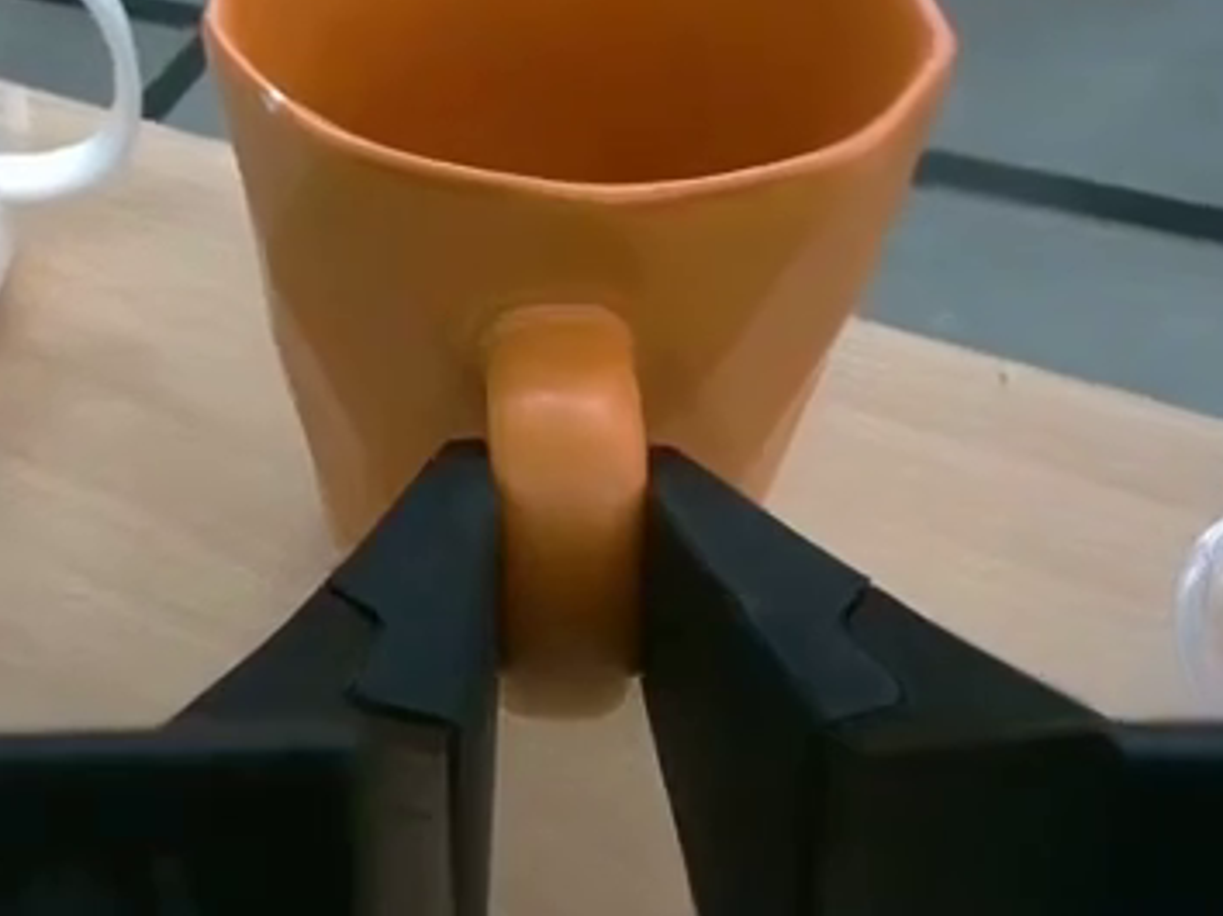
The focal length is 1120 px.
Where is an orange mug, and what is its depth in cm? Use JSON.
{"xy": [582, 60], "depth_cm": 16.8}
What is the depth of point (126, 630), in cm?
19.2
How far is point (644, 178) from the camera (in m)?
0.173
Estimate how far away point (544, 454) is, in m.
0.095
